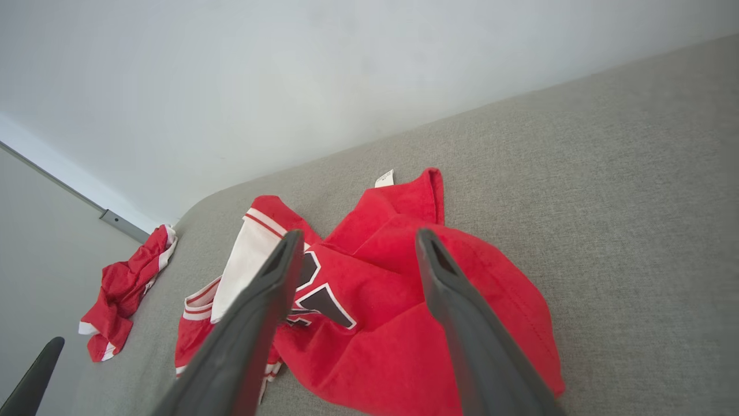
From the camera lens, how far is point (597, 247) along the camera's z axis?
0.636 feet

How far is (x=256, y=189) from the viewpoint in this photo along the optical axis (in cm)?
46.1

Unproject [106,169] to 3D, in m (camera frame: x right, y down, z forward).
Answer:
(-0.825, -0.115, 0.860)

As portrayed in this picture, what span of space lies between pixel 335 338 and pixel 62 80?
900 millimetres

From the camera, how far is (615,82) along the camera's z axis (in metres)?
0.294

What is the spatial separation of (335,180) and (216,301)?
0.194 m

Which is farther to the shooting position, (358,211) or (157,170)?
(157,170)

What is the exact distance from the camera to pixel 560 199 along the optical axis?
0.227 m

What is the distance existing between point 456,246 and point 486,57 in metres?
0.382

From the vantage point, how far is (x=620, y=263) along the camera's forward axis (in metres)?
0.182

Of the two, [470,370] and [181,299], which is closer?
[470,370]

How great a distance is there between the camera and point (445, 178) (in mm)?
295

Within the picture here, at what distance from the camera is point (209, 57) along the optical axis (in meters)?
0.526

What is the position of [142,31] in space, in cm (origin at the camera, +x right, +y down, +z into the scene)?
(-42.4, -32.3, 50.8)

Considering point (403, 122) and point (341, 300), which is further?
point (403, 122)

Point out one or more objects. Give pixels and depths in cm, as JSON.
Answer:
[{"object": "garment", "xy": [375, 335], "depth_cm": 19.4}]

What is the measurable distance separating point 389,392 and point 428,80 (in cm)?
47.0

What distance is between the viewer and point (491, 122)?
13.10 inches
